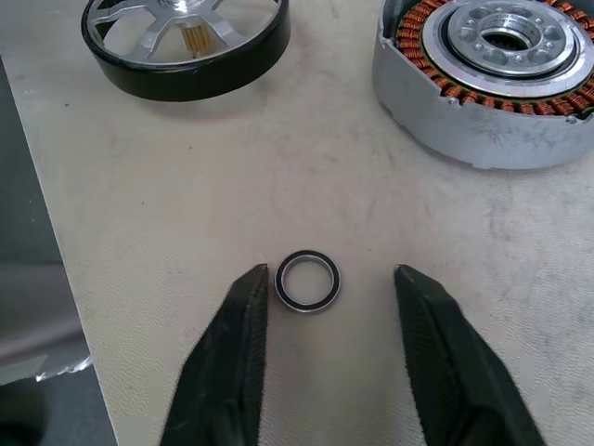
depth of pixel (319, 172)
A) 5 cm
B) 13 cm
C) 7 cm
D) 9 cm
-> B
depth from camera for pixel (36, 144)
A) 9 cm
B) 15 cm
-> B
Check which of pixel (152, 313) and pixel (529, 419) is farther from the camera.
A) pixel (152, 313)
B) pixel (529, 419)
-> A
